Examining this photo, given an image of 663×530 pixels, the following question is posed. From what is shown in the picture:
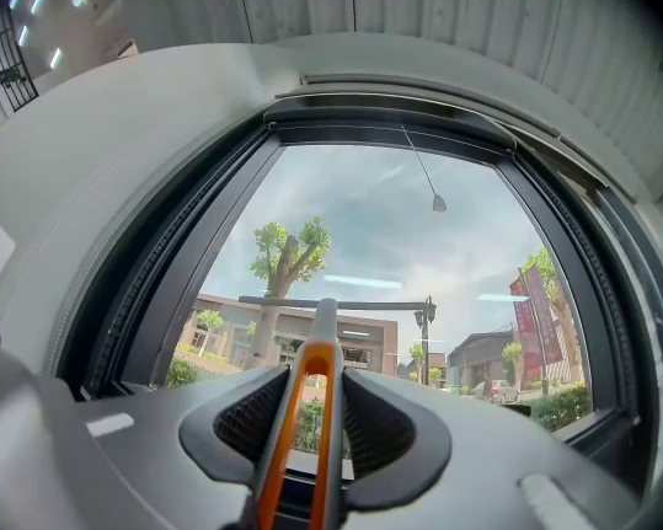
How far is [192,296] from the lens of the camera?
276 millimetres

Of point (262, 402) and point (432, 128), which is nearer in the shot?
point (262, 402)

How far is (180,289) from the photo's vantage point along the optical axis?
24.5 centimetres

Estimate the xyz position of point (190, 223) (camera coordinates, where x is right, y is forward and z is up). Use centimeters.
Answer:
(-24.0, 26.6, 7.5)

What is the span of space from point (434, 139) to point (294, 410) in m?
0.667

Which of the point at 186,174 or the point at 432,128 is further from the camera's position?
the point at 432,128

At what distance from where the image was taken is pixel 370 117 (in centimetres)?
46.4

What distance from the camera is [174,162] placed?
267 mm

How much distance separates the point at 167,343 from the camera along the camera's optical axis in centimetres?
21.5

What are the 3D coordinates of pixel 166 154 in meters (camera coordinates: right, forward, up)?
(-0.302, 0.246, 0.214)

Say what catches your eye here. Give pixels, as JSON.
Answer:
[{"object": "squeegee", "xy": [322, 330]}]

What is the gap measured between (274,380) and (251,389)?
0.056 feet

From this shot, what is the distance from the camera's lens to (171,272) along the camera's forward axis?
228 mm

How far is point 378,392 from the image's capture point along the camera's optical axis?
0.221ft

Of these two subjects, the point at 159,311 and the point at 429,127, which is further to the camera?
the point at 429,127

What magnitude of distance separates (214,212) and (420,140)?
579 millimetres

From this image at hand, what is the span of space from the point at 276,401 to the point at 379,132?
62.9 cm

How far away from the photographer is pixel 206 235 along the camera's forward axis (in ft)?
0.983
